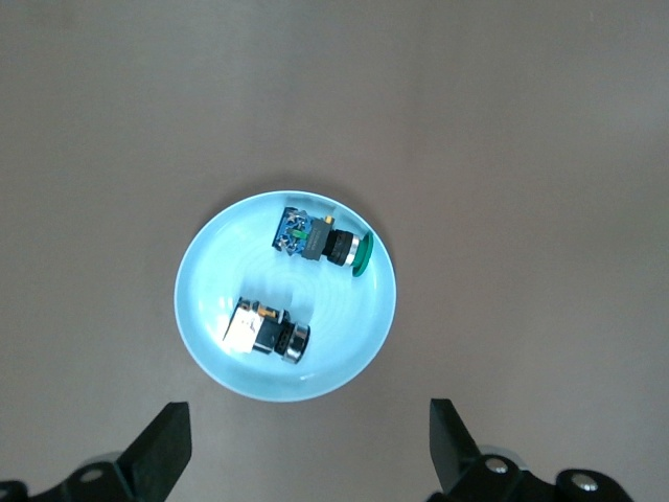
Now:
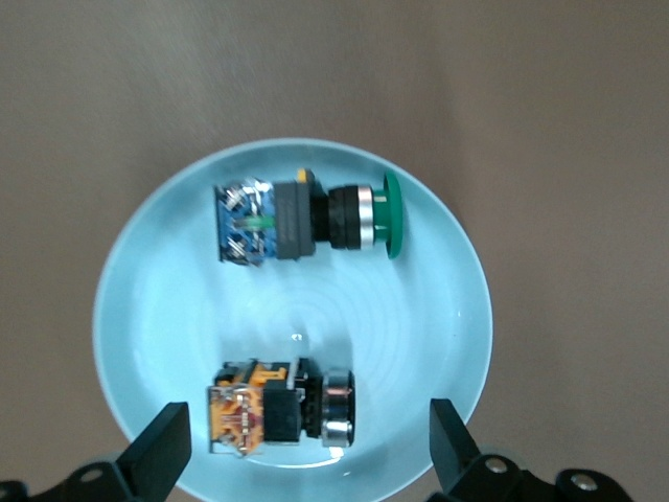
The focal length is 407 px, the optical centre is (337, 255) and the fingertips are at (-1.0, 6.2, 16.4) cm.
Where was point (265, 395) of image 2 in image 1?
[263, 322]
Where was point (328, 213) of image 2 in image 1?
[335, 243]
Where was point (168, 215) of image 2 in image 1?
[245, 209]
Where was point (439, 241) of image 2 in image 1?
[379, 277]
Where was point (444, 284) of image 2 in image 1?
[373, 299]
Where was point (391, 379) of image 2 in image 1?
[326, 338]
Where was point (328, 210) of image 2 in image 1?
[335, 242]
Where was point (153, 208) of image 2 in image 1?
[241, 204]
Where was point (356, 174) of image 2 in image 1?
[353, 228]
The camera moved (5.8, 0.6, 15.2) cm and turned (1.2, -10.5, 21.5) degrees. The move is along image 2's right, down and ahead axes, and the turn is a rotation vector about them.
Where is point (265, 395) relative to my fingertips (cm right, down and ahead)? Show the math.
Match in image 1: (263, 322)
Lens distortion: small
Without the rotation = (263, 322) rotated by (-1.2, 10.5, -21.5) degrees = (367, 338)
Parallax in x = 367 - 265 = 102 px
Pixels from centre = 367 - 337 = 30 px
Depth = (focal length × move right - pixels from centre × move ahead) / parallax = (407 × 5.8 - 30 × 15.2) / 102 = (2360.6 - 456) / 102 = 1904.6 / 102 = 18.7 cm
Right of the camera = (x - centre x) × depth / focal length = (265 - 337) × 18.7 / 407 = -3.3 cm
Down from the camera = (y - centre y) × depth / focal length = (395 - 255) × 18.7 / 407 = 6.4 cm
Offset = (right, down, depth) - fingertips = (-3.3, 6.4, 18.7) - (-1.0, 6.2, 16.4) = (-2.3, 0.2, 2.3) cm
Between the fingers? no
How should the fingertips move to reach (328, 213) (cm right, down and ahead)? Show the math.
Match in image 1: (335, 243)
Lens distortion: small
Without the rotation = (335, 243) rotated by (-1.2, 10.5, -21.5) degrees = (406, 239)
Parallax in x = 406 - 328 = 78 px
Pixels from centre = 406 - 337 = 69 px
Depth = (focal length × move right - pixels from centre × move ahead) / parallax = (407 × 5.8 - 69 × 15.2) / 78 = (2360.6 - 1048.8) / 78 = 1311.8 / 78 = 16.8 cm
Right of the camera = (x - centre x) × depth / focal length = (328 - 337) × 16.8 / 407 = -0.4 cm
Down from the camera = (y - centre y) × depth / focal length = (213 - 255) × 16.8 / 407 = -1.7 cm
Offset = (right, down, depth) - fingertips = (-0.4, -1.7, 16.8) - (-1.0, 6.2, 16.4) = (0.6, -7.9, 0.4) cm
Between the fingers? no
